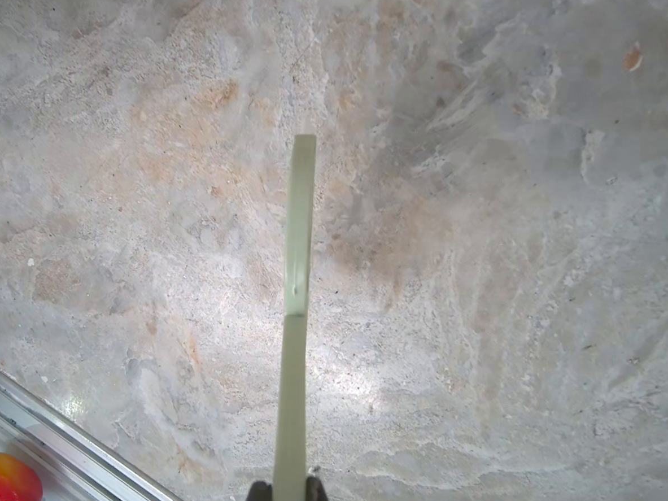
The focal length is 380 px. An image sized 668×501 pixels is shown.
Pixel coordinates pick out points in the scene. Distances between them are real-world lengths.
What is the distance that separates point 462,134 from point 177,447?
1.040 ft

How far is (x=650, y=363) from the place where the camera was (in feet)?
0.778

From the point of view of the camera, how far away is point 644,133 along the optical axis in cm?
22.5

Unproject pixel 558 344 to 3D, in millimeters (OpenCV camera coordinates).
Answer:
(130, 54, 244)

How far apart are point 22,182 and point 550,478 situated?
459mm

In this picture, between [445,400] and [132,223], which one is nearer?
[445,400]

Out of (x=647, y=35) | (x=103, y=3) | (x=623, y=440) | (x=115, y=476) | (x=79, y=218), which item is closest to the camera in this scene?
(x=647, y=35)

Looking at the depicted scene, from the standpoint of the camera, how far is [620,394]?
9.51 inches

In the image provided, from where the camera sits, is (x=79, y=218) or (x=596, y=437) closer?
(x=596, y=437)

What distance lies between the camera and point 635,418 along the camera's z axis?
242 millimetres

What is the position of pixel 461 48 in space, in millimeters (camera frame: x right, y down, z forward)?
(67, -103, 235)

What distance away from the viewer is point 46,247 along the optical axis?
1.016 ft

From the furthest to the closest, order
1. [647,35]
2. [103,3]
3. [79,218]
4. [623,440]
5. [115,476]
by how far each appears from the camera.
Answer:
[115,476]
[79,218]
[103,3]
[623,440]
[647,35]

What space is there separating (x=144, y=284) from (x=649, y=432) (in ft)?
1.146

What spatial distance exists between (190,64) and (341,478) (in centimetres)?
30.5

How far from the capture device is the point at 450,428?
0.861 feet

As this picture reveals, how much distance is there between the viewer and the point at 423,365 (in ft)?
0.854

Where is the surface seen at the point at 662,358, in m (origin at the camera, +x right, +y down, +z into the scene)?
(0.178, 0.057, 0.236)

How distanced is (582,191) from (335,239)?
137mm

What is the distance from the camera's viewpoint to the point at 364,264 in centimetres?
25.9

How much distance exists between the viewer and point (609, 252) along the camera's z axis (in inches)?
9.21

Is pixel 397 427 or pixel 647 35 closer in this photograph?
pixel 647 35

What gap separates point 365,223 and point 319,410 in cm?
13.3
